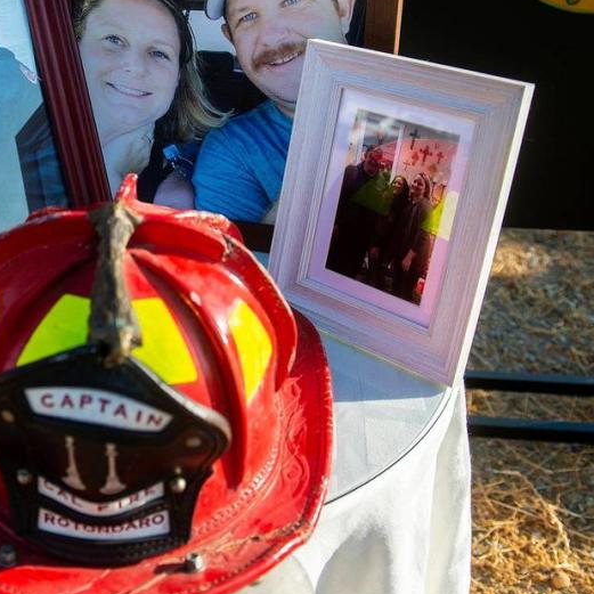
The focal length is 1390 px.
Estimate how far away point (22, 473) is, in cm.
86.9
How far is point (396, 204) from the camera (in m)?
1.049
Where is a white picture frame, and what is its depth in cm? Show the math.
Position in the image: (376, 211)
Opposite edges: (390, 361), (400, 57)
Size in pixels = √((400 - 390)² + (361 - 57)²) = 304 px
Physical size ≈ 23.0 cm
Distance = focal length · physical size / size in pixels = 1390 · 23.0 / 304 = 105.2 cm
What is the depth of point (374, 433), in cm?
101.3
